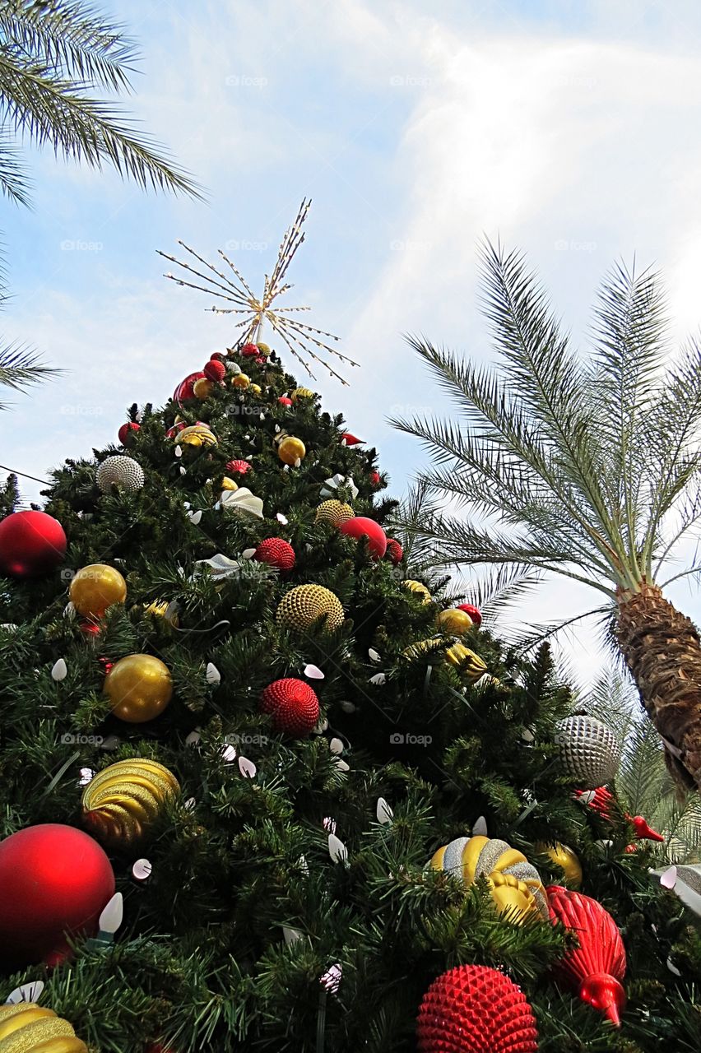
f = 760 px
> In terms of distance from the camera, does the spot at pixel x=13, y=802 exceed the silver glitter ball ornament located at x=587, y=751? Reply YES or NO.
NO.
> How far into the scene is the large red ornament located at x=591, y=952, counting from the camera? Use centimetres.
Approx. 99.4 cm.
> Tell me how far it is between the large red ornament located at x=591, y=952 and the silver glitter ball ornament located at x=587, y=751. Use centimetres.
Approx. 42.9 cm.
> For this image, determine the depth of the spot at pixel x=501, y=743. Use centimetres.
Approx. 131.6 cm.
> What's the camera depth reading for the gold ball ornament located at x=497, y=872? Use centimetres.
Approx. 106.0 cm.
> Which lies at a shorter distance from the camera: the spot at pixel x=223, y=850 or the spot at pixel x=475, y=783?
The spot at pixel x=223, y=850.
